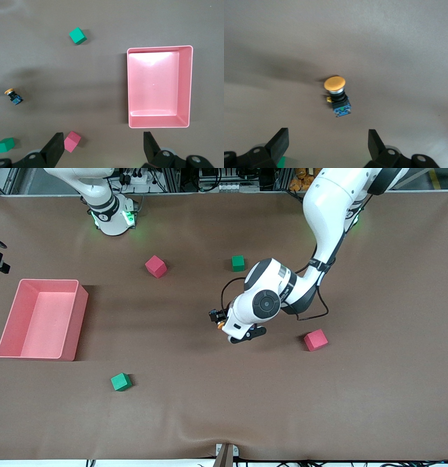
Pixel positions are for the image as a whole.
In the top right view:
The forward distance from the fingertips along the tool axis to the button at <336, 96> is 93 mm.
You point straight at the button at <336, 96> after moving 10 mm to the right and 34 mm up.
